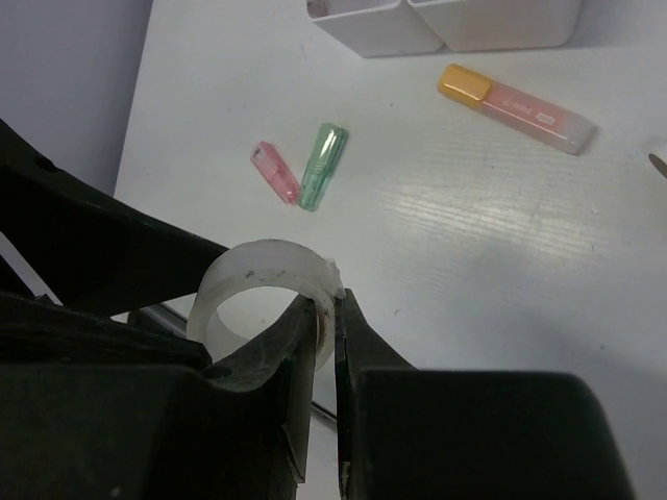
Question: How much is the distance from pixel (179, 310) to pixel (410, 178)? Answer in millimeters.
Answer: 355 mm or so.

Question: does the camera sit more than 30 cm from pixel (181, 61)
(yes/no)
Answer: Yes.

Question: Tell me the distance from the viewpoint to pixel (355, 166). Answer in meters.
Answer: Somewhere near 0.37 m.

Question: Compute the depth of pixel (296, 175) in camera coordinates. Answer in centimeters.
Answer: Depth: 42 cm.

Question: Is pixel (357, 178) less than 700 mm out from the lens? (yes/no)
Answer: Yes.

